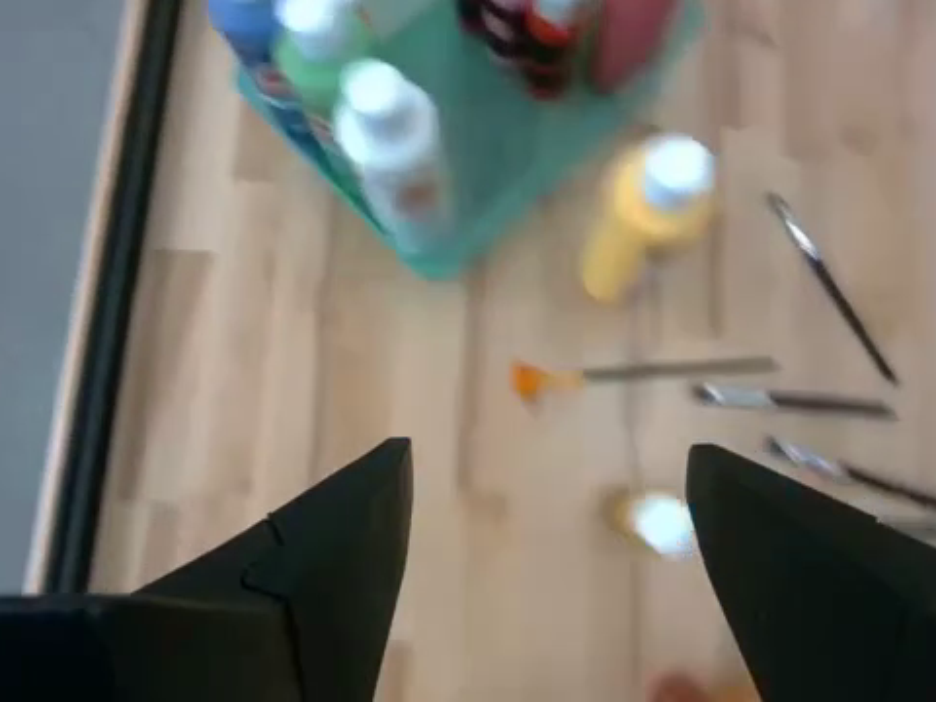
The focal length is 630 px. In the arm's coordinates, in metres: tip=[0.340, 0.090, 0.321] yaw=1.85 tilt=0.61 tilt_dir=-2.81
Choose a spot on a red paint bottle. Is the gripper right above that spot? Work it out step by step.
Red paint bottle: at (548, 38)
Spot straight below the gripper: (529, 509)
Gap right in the image ≈ 0.015 m
Gap up in the image ≈ 0.284 m
Image right, in the arm's axes = (cos(yaw), sin(yaw)) = (cos(1.85), sin(1.85)) = (-0.276, 0.961)
Image up, in the arm's axes = (-sin(yaw), cos(yaw)) = (-0.961, -0.276)
Move = gap right × image right + gap up × image up = 0.015 × (-0.276, 0.961) + 0.284 × (-0.961, -0.276) = (-0.277, -0.064) m
New position = tip + move = (0.340, 0.090) + (-0.277, -0.064) = (0.063, 0.026) m
Length of the move = √((-0.277)² + (-0.064)²) = 0.284 m
Lined up (within 0.02 m)? 0.284 ≥ 0.02, so no
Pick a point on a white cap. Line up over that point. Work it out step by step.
White cap: at (677, 176)
Spot straight below the gripper: (529, 509)
Gap right in the image ≈ 0.065 m
Gap up in the image ≈ 0.139 m
Image right, in the arm's axes = (cos(yaw), sin(yaw)) = (cos(1.85), sin(1.85)) = (-0.276, 0.961)
Image up, in the arm's axes = (-sin(yaw), cos(yaw)) = (-0.961, -0.276)
Move = gap right × image right + gap up × image up = 0.065 × (-0.276, 0.961) + 0.139 × (-0.961, -0.276) = (-0.152, 0.024) m
New position = tip + move = (0.340, 0.090) + (-0.152, 0.024) = (0.188, 0.114) m
Length of the move = √((-0.152)² + 0.024²) = 0.154 m
Lined up before the move (within 0.02 m)? 0.154 ≥ 0.02, so no
